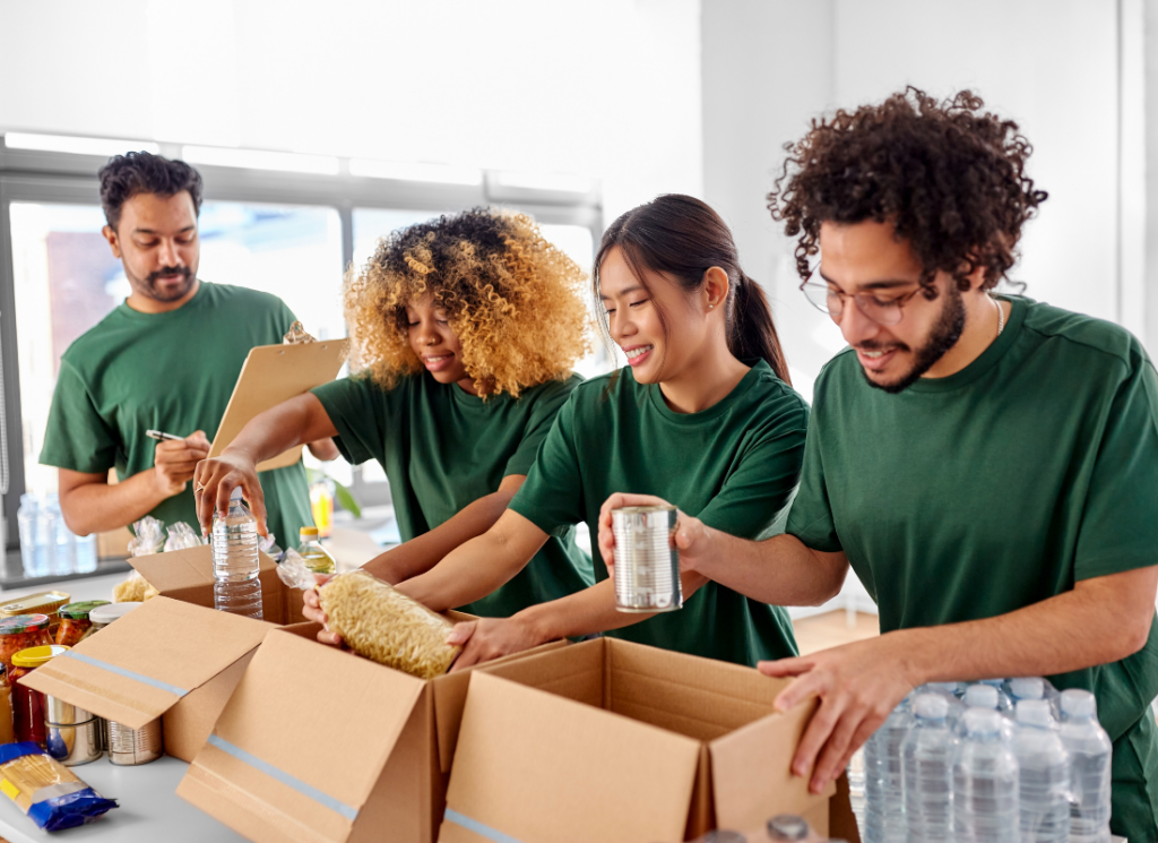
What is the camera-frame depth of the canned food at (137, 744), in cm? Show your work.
Edge pixels: (106, 741), (162, 741)
Physical span across the view ≈ 8.4 cm
Span in the image = 162 - 106 = 56 px
Focal length ≈ 980 px
Depth = focal length · physical span / span in the image = 980 · 8.4 / 56 = 147.0 cm
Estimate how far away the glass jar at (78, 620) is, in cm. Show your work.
Edge pixels: (56, 642), (108, 601)
Physical span across the view ≈ 11.3 cm
Span in the image = √((108 - 56)² + (642 - 601)²) = 66 px
Depth = focal length · physical span / span in the image = 980 · 11.3 / 66 = 167.8 cm
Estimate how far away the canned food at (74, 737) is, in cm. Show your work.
Edge pixels: (46, 736), (101, 736)
Physical span across the view ≈ 8.3 cm
Span in the image = 101 - 46 = 55 px
Depth = focal length · physical span / span in the image = 980 · 8.3 / 55 = 147.9 cm
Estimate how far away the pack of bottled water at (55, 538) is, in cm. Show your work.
Edge pixels: (56, 494), (56, 574)
Physical span across the view ≈ 28.9 cm
Span in the image = 574 - 494 = 80 px
Depth = focal length · physical span / span in the image = 980 · 28.9 / 80 = 354.0 cm
